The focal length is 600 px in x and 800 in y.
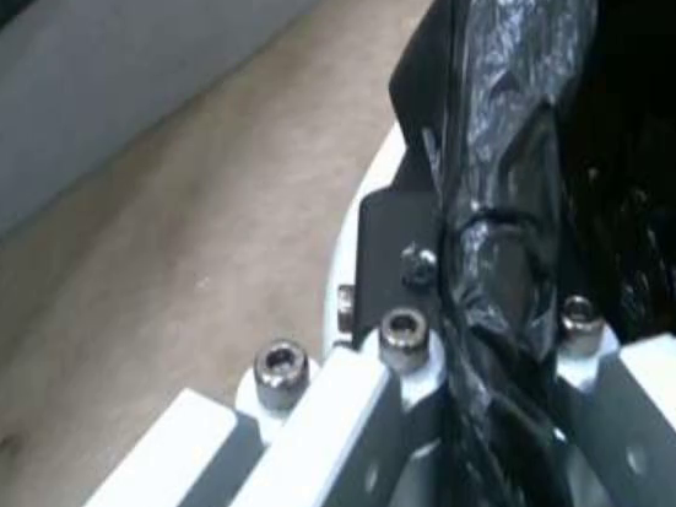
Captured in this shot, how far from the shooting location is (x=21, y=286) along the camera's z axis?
510mm

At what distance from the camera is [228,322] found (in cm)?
49.2

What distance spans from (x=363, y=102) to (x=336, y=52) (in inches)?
2.38

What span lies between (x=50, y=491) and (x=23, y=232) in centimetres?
18.0

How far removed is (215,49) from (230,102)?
0.041m

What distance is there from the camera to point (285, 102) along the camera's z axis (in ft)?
1.910

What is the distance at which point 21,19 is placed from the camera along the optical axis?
0.413m

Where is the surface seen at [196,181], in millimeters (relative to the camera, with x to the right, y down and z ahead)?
(-129, -50, 549)

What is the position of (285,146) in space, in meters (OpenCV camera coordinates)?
(-0.049, -0.076, 0.560)

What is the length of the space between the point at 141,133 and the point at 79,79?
0.093 metres

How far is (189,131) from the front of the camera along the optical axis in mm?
573

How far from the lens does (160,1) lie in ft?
1.605

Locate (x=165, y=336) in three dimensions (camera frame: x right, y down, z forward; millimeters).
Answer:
(-138, 50, 488)

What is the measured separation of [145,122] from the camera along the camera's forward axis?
56.2 cm

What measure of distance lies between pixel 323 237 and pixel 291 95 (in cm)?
13.1

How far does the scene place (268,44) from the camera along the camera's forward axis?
0.615 metres

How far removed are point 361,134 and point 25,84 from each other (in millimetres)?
283

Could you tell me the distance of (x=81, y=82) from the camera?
482 mm
